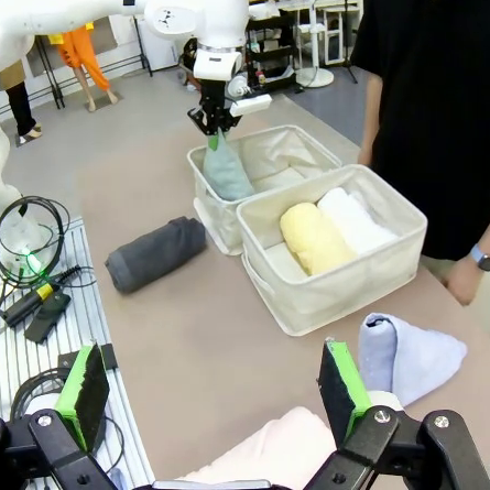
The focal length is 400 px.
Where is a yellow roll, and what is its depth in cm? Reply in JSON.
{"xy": [313, 239], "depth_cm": 71.2}
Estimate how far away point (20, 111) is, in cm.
317.2
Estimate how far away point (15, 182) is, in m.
2.92
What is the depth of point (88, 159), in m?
2.96
